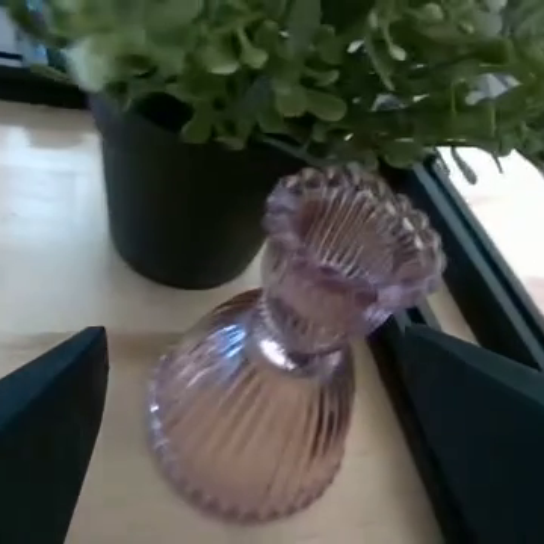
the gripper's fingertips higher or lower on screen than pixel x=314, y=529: higher
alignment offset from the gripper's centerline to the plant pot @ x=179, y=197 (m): left by 0.024, up by 0.021
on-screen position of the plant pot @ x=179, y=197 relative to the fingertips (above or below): above
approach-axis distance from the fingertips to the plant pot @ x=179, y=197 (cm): 6.6
